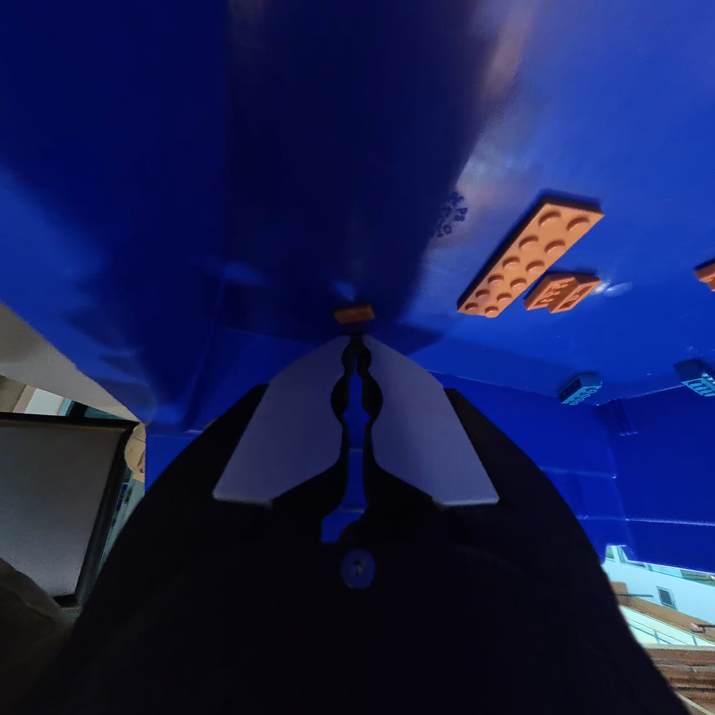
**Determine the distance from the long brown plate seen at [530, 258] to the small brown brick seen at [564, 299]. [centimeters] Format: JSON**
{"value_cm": 2.6}

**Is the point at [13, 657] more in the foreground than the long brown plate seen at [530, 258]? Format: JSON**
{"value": false}

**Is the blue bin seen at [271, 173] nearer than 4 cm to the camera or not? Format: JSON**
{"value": false}

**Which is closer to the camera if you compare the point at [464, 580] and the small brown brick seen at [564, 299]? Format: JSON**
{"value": "point at [464, 580]"}

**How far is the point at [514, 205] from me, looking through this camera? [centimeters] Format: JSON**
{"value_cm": 7.9}

